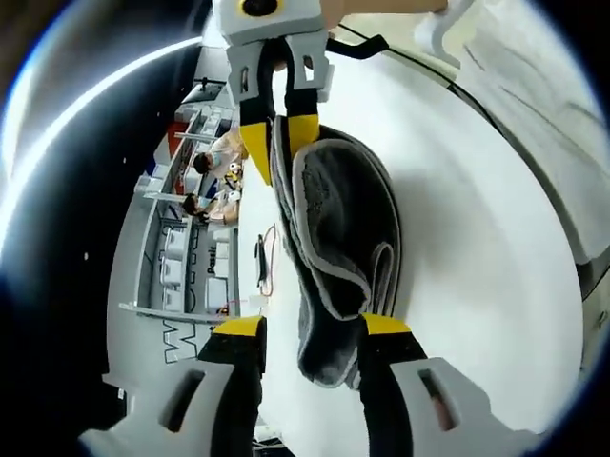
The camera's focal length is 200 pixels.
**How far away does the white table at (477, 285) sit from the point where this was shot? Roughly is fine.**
11 centimetres

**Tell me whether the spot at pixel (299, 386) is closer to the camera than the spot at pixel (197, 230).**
yes

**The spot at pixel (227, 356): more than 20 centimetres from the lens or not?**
no

